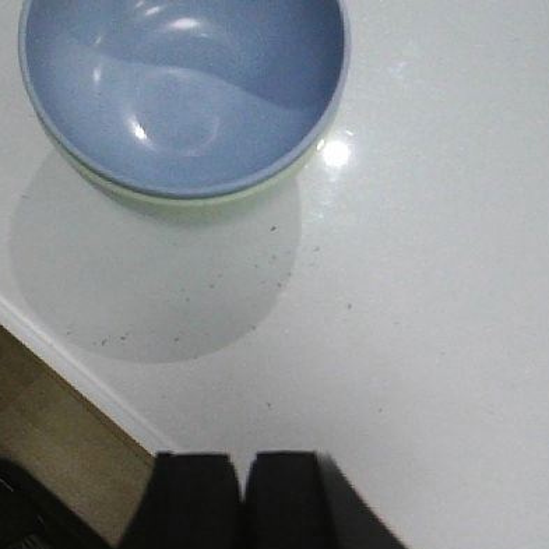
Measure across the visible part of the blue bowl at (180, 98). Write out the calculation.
True span ~ 12.3 cm
Opposite edges: (31, 99), (337, 99)
Apparent span = 337 - 31 = 306 px
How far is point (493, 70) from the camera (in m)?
0.370
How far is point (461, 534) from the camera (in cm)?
29.5
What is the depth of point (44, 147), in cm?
34.8
